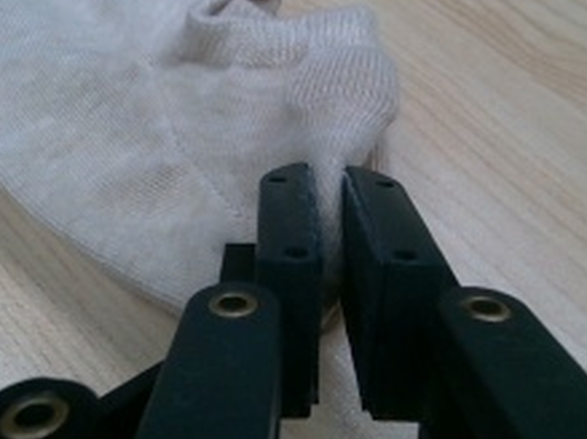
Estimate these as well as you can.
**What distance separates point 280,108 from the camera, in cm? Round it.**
approximately 12 cm

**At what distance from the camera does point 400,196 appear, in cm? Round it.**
approximately 9 cm

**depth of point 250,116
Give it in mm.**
approximately 117 mm

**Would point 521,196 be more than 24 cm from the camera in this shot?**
no

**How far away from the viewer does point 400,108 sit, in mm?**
approximately 152 mm

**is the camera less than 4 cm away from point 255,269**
no

